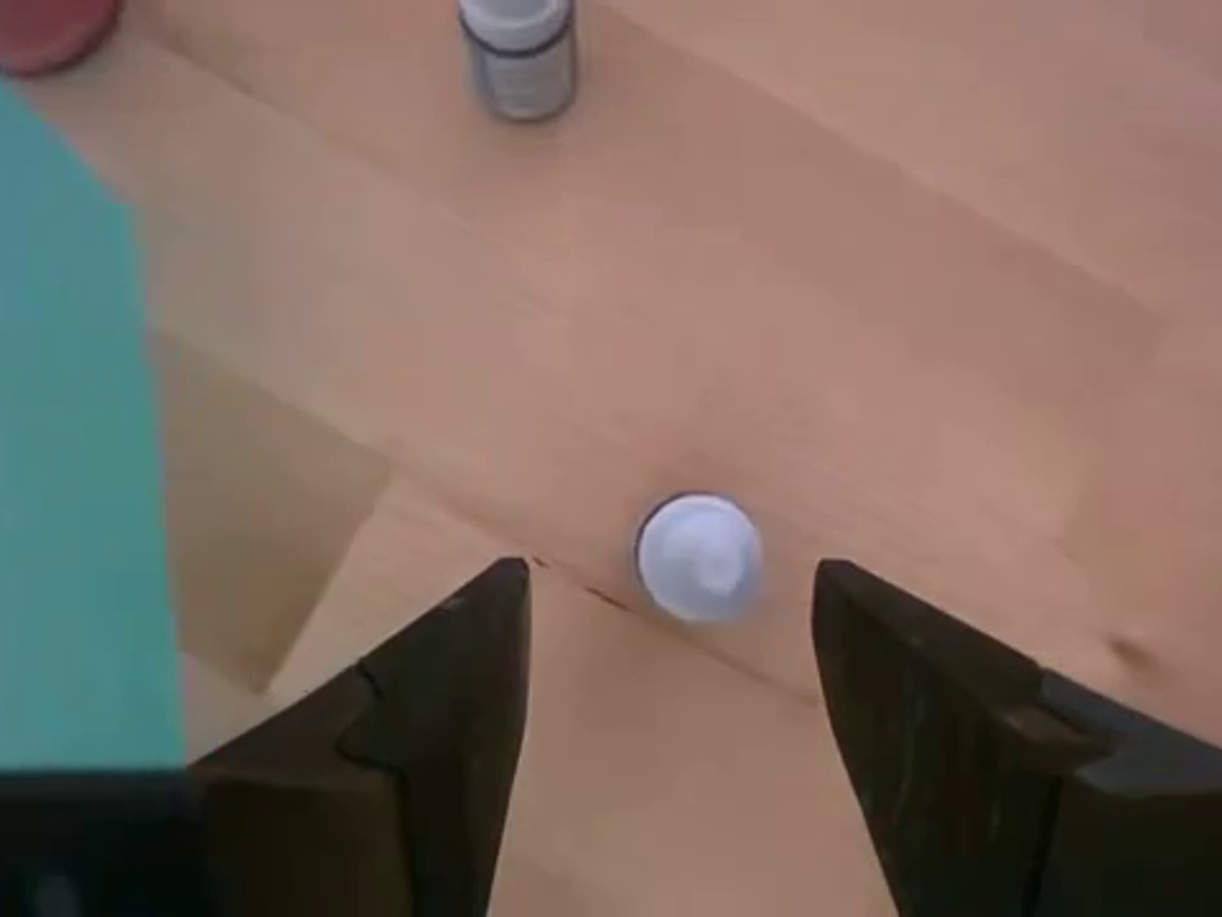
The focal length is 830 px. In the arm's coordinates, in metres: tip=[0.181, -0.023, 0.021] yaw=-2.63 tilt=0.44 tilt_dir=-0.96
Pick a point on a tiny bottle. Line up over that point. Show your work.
Tiny bottle: pixel (520, 72)
Spot straight below the gripper: (688, 590)
Gap right in the picture ≈ -0.026 m
Gap up in the picture ≈ 0.084 m
Picture right, in the arm's axes = (cos(yaw), sin(yaw)) = (cos(-2.63), sin(-2.63)) = (-0.872, -0.490)
Picture up, in the arm's axes = (-sin(yaw), cos(yaw)) = (0.490, -0.872)
Move = gap right × picture right + gap up × picture up = -0.026 × (-0.872, -0.490) + 0.084 × (0.490, -0.872) = (0.064, -0.061) m
Target = tip + move = (0.181, -0.023) + (0.064, -0.061) = (0.245, -0.084) m
Distance to move = √(0.064² + (-0.061)²) = 0.088 m
Lined up before moving (within 0.02 m)? 0.088 ≥ 0.02, so no
